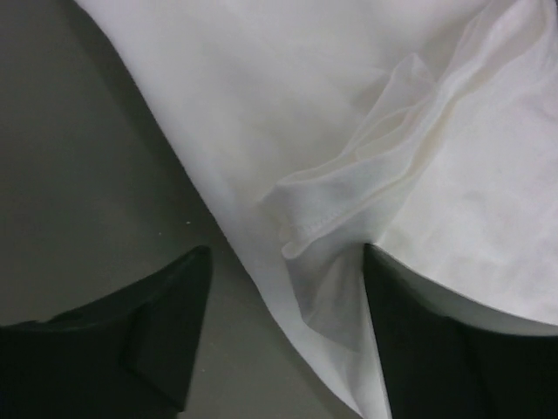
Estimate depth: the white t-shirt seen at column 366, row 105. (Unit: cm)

around 16.1 cm

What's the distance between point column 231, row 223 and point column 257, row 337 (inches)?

around 2.7 in

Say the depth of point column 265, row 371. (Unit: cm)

around 18.5 cm

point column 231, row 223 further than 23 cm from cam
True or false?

false

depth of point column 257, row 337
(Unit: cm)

around 18.1 cm

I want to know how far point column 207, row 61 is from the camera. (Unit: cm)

around 15.3 cm

